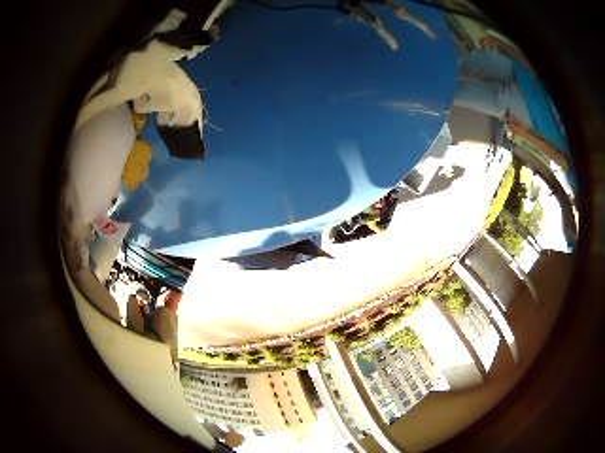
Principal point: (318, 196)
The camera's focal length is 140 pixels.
1. How far does the camera sit from the spot at (392, 214)? Round it.
Estimated at 1.05 metres.
2. Please report the distance between the lens and the spot at (411, 312). Round it.
Looks like 4.14 metres.
3. What's the z-distance of the spot at (350, 89) from the camera? Round it.
About 0.15 metres.
4. The spot at (297, 338) and the spot at (363, 134): which one is nearer to the camera?
The spot at (363, 134) is nearer the lens.
5. i need the depth for the spot at (377, 219)
Round it.
The depth is 1.06 metres.
6. Depth reading at the spot at (341, 157)? Round it.
It's roughly 0.21 metres from the lens.
